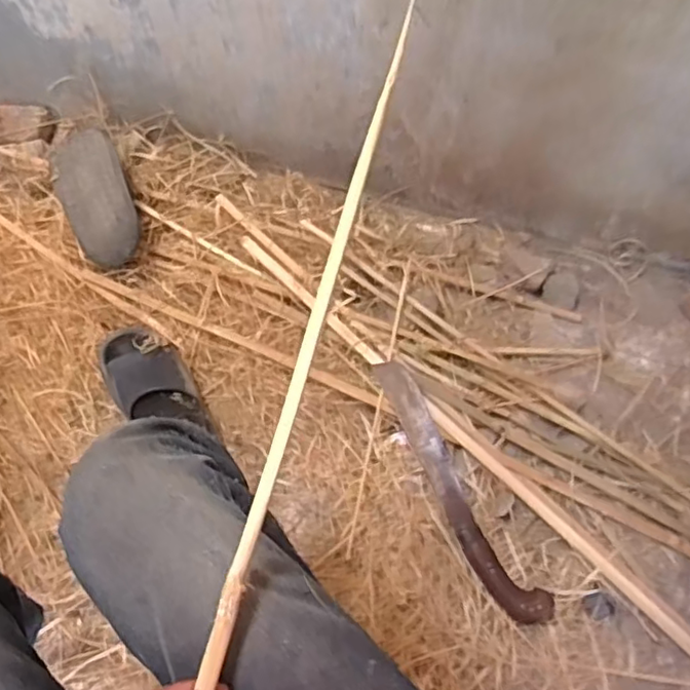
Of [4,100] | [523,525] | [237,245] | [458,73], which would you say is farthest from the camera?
[4,100]

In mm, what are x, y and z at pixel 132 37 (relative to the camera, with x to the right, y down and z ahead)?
(-349, -490, 1072)

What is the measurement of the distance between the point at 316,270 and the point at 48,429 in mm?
496

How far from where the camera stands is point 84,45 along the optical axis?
1.10 metres

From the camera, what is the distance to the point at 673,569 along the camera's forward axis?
2.936 ft

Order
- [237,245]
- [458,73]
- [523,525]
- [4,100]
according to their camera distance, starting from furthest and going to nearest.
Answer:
1. [4,100]
2. [237,245]
3. [458,73]
4. [523,525]

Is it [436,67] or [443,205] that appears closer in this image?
[436,67]

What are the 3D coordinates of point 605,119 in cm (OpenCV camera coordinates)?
(35.7, -30.7, 100.6)

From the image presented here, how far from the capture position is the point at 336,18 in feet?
3.19

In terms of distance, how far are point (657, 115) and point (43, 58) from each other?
0.98m

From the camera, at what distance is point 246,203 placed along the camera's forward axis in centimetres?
114.3

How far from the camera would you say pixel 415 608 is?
2.629 feet

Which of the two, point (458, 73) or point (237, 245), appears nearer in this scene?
point (458, 73)

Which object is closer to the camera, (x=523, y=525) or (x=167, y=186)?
(x=523, y=525)

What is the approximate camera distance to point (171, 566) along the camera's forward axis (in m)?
0.36

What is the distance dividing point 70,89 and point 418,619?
1077 mm

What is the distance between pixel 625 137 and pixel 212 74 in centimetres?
63.8

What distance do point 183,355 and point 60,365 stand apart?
0.19 metres

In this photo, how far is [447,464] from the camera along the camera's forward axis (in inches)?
34.95

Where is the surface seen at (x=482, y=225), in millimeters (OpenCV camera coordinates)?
(228, -198, 1181)

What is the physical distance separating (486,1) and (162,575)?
0.83 meters

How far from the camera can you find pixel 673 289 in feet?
3.68

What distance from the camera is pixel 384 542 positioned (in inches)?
33.32
